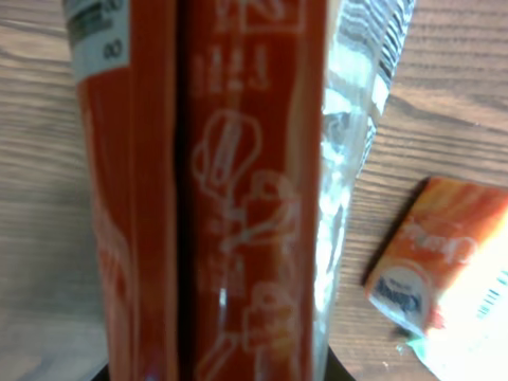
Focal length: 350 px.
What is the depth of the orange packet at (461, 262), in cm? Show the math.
True size ~ 7.3 cm
Edges: (419, 334), (505, 189)
Size in pixels = sqrt((505 - 419)**2 + (334 - 189)**2) = 169 px
Depth = focal length * true size / size in pixels = 350 * 7.3 / 169 = 15.1 cm
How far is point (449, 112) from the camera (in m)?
0.182
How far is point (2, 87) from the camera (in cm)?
15.4
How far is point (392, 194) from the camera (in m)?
0.186
